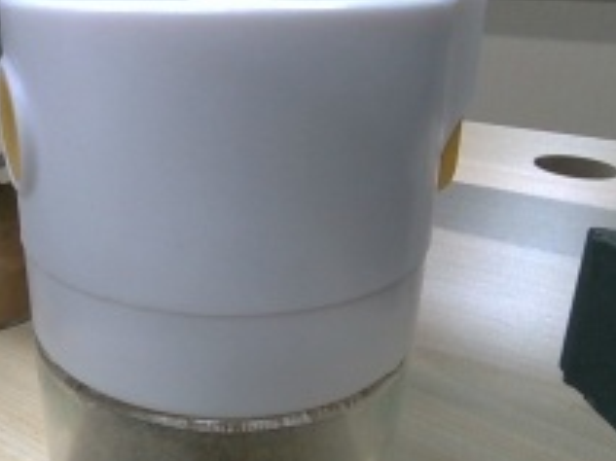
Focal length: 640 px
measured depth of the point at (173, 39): 6cm
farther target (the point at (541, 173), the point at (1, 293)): The point at (541, 173)
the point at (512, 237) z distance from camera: 35cm
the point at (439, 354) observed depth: 25cm
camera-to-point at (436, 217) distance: 37cm
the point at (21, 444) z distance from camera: 18cm
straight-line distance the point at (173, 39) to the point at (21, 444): 17cm
